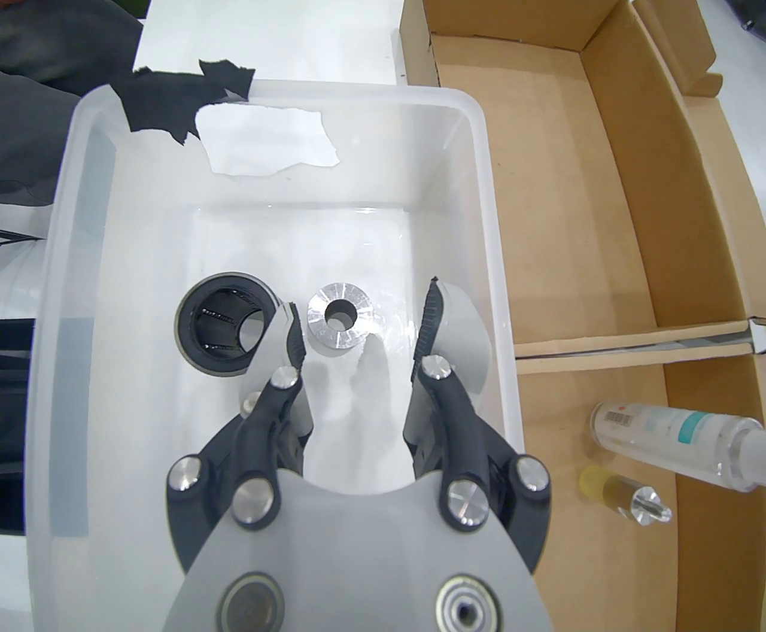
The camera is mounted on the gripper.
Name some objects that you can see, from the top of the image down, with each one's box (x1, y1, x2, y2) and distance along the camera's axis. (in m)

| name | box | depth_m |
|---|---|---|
| white paper piece | [134, 0, 403, 84] | 0.263 |
| black tape | [110, 60, 255, 144] | 0.133 |
| clear plastic bin | [26, 81, 522, 632] | 0.176 |
| white paper piece | [196, 103, 340, 176] | 0.158 |
| silver metal ring | [174, 272, 281, 377] | 0.142 |
| silver metal ring | [308, 282, 374, 350] | 0.178 |

